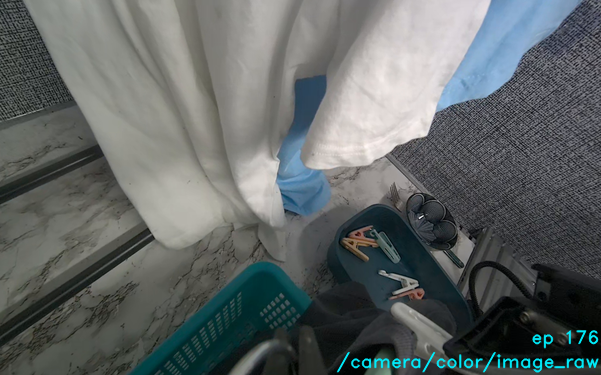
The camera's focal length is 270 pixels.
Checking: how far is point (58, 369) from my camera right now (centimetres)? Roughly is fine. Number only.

29

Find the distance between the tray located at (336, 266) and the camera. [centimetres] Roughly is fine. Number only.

44

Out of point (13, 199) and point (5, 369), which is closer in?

point (5, 369)

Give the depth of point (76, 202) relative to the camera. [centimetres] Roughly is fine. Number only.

38

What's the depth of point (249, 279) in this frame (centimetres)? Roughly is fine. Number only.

32

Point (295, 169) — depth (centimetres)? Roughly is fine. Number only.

44

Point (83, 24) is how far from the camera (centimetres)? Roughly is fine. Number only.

23

